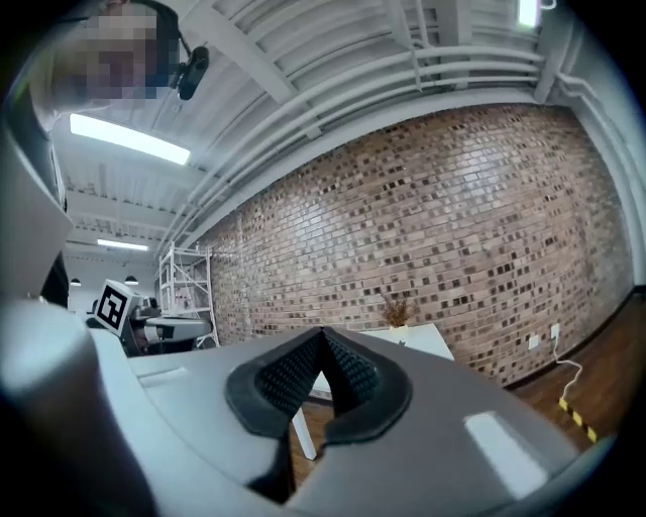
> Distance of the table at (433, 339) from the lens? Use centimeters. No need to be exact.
63 cm
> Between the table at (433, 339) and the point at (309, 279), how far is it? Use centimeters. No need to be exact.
98 cm
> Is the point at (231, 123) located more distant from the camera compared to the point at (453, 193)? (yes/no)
yes
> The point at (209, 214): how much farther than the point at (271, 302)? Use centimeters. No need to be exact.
92 cm
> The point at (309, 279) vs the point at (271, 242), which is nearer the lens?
the point at (309, 279)
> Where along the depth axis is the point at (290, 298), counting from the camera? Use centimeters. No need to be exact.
136 cm
